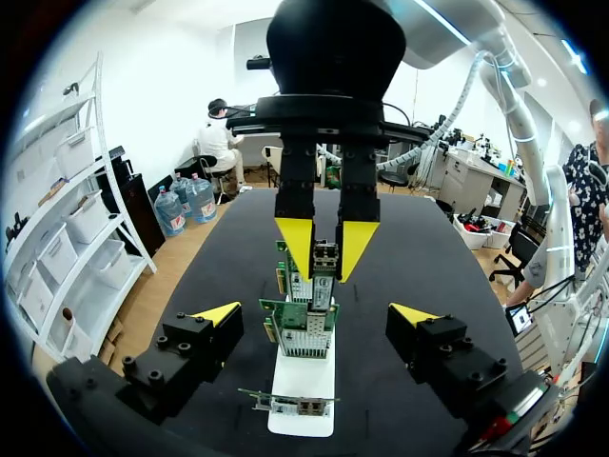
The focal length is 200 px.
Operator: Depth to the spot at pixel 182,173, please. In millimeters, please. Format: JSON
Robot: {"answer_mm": 1849}
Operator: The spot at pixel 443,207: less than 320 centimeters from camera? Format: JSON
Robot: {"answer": true}
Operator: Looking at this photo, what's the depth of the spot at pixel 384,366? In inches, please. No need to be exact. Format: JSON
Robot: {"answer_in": 9}
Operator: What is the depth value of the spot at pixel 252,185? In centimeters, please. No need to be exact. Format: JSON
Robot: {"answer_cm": 259}
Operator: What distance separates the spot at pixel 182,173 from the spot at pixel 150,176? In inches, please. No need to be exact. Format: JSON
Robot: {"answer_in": 15}
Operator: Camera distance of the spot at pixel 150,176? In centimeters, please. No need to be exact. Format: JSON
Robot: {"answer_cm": 157}
